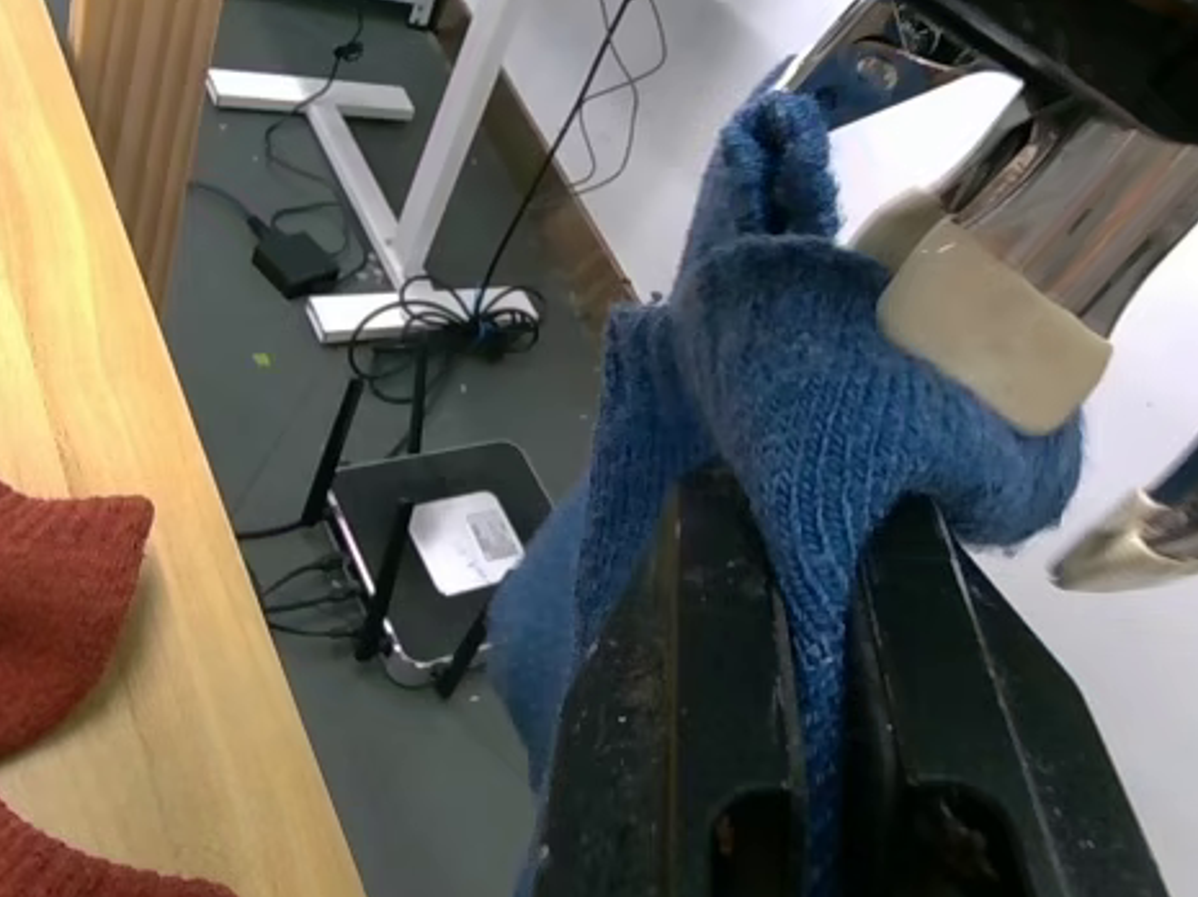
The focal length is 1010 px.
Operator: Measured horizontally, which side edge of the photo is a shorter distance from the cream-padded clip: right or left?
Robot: right
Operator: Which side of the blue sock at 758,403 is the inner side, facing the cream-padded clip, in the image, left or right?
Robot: right
